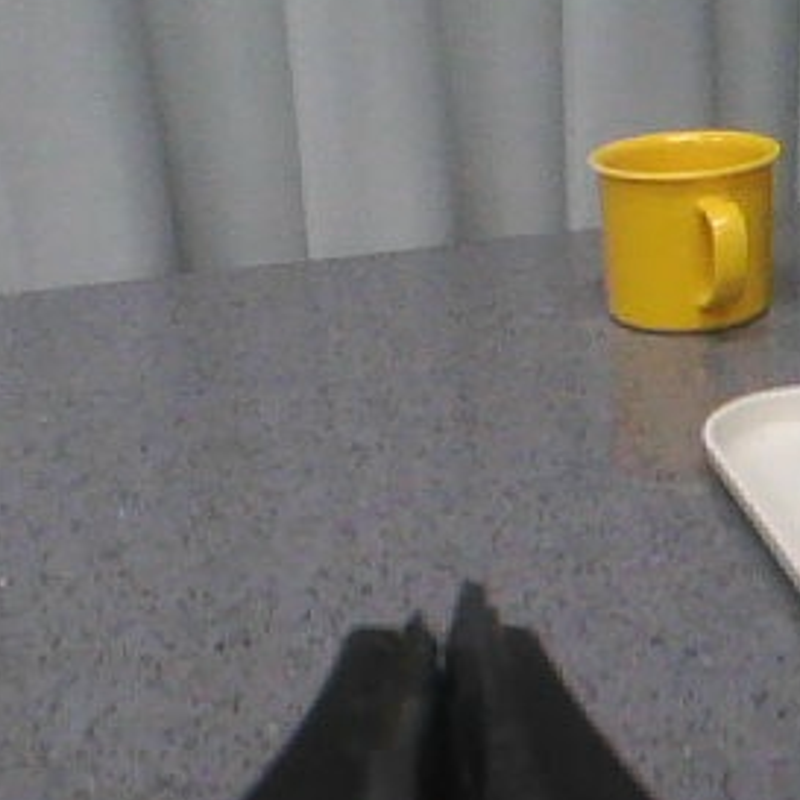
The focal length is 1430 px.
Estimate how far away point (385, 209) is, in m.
0.741
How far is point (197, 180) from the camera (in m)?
0.738
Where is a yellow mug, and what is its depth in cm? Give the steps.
Location: (684, 191)
Edges: (605, 230), (772, 230)
Apparent size = 772 − 605 = 167 px
Real size ≈ 6.7 cm
Depth = focal length × real size ÷ apparent size = 1430 × 6.7 ÷ 167 = 57.4 cm
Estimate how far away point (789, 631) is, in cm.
37.0
